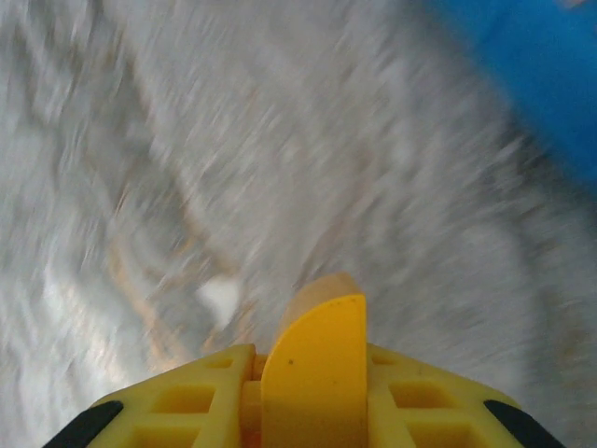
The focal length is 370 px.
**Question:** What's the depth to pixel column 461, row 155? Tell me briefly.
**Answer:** The camera depth at pixel column 461, row 155 is 17.0 cm.

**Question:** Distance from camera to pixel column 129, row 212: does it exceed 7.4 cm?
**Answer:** yep

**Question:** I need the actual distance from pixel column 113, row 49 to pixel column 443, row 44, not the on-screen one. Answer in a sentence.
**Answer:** The 3D distance between pixel column 113, row 49 and pixel column 443, row 44 comes to 16.7 cm.

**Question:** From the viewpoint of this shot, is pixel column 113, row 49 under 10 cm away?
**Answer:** nope

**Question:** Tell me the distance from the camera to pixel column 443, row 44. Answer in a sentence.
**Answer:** Pixel column 443, row 44 appears at a camera distance of 17.9 cm.

